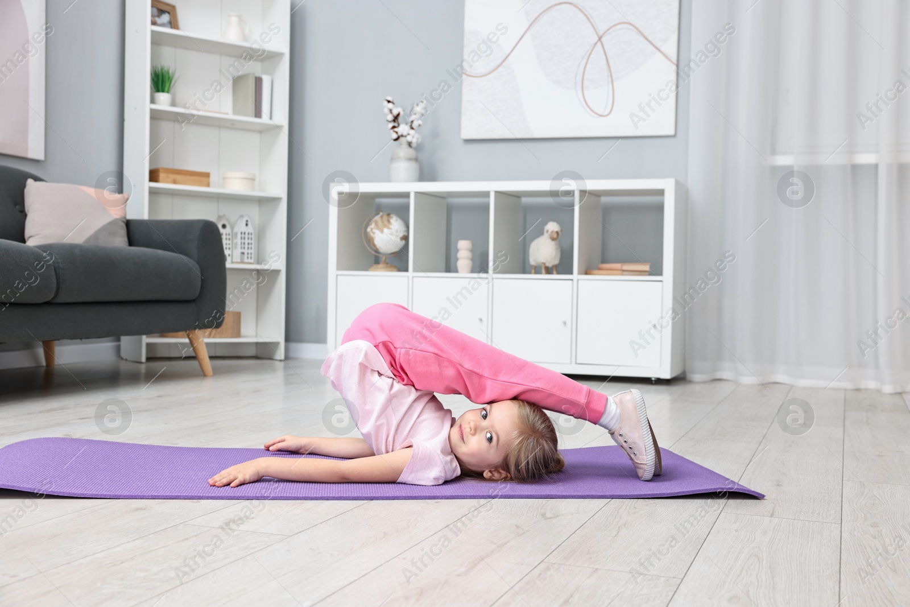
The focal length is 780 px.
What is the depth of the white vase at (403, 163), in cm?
340.0
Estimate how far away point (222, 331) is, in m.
3.568
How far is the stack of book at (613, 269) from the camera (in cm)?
295.7
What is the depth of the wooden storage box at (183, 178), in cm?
339.1
